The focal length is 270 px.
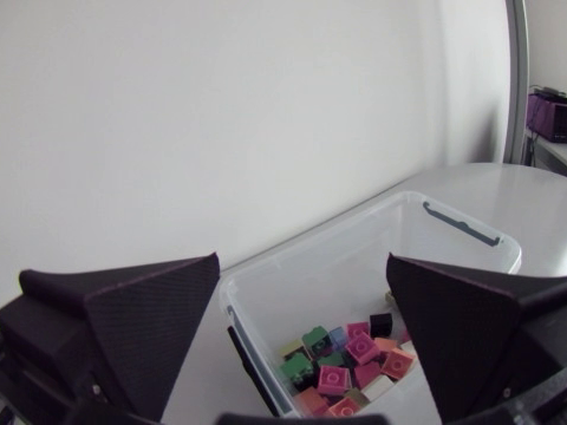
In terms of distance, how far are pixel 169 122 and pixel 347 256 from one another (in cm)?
34.2

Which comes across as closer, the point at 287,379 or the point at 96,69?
the point at 287,379

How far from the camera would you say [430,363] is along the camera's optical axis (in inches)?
2.63

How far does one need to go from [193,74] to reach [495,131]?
1.443 meters

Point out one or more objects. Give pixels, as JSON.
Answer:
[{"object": "clear plastic container", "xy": [455, 224]}]

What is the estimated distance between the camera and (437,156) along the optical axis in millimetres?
799

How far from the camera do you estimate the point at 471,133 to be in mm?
891

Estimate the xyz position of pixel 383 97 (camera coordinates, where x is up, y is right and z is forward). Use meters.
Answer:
(0.284, 0.245, 0.585)

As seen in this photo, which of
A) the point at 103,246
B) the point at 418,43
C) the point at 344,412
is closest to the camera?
the point at 344,412

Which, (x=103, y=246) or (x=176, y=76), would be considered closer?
(x=176, y=76)

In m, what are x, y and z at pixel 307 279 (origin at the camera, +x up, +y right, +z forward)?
(-0.077, 0.027, 0.300)

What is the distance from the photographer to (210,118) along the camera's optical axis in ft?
1.394

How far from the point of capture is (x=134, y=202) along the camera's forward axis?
1.358 ft

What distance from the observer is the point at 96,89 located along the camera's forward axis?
310 mm

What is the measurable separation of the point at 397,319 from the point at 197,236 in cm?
38.3

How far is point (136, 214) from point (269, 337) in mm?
308

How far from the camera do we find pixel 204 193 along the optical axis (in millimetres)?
473

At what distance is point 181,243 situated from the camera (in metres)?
0.488
